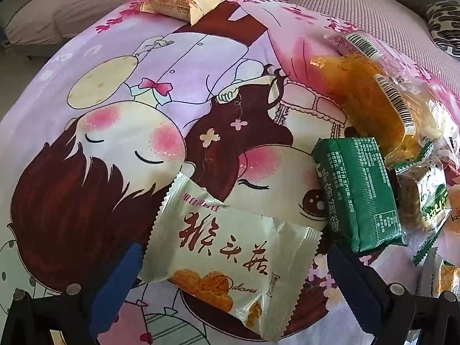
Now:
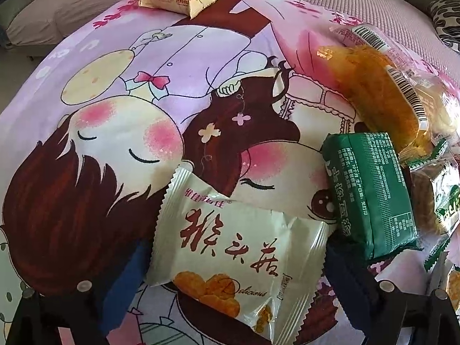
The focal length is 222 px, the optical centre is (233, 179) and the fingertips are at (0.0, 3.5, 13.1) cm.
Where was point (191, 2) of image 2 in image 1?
[191, 10]
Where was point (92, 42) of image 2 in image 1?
[95, 47]
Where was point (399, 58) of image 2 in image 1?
[390, 64]
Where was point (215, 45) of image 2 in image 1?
[215, 54]
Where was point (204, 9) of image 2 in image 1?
[204, 16]
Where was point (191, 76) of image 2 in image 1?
[192, 83]
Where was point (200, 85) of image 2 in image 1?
[200, 92]
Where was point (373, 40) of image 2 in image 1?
[366, 47]
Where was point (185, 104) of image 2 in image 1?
[186, 110]
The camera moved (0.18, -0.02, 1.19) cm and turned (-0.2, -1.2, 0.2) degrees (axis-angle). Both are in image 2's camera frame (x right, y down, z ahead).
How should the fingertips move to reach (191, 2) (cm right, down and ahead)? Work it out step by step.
Same point in image 1: (191, 10)
Lens distortion: too large to triangulate
Depth by eye ≈ 15.9 cm
Right of the camera ≈ -4.0 cm
Down from the camera ≈ -16.9 cm
Offset = (right, down, depth) - fingertips = (-4.0, -16.9, 15.9) - (0.0, 3.5, 13.1) = (-4.0, -20.4, 2.8) cm
Between the fingers? no
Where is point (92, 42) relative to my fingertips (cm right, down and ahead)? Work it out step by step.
Same point in image 1: (95, 47)
Lens distortion: too large to triangulate
Depth by eye ≈ 16.3 cm
Right of the camera ≈ -14.7 cm
Down from the camera ≈ -14.4 cm
Offset = (right, down, depth) - fingertips = (-14.7, -14.4, 16.3) - (0.0, 3.5, 13.1) = (-14.7, -17.9, 3.2) cm
Between the fingers? no
